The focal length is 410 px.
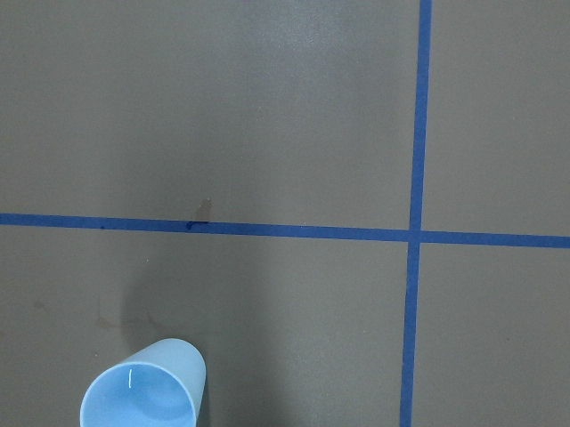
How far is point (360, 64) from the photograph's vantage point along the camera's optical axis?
1.122 feet

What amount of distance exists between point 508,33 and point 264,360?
0.342 metres

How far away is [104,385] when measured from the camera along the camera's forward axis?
282 millimetres

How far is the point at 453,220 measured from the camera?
1.128ft

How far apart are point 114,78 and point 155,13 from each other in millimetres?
64

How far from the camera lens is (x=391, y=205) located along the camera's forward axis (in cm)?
34.4

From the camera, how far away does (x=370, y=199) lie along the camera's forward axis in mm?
345

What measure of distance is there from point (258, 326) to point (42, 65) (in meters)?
0.288

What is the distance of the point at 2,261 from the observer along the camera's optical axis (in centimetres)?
35.2

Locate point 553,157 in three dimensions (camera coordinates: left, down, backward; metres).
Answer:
(-0.223, -0.045, -0.341)

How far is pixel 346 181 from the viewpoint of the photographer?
345 mm

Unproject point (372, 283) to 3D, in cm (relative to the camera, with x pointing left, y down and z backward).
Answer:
(-7.4, 6.0, -34.6)

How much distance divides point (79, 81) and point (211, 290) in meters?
0.209

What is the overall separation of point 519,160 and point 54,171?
391 mm

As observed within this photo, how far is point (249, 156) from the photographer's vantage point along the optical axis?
34.6 centimetres

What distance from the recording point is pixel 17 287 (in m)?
0.352

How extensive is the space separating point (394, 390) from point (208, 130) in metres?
0.270

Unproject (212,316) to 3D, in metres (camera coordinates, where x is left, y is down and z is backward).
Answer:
(0.062, 0.089, -0.350)
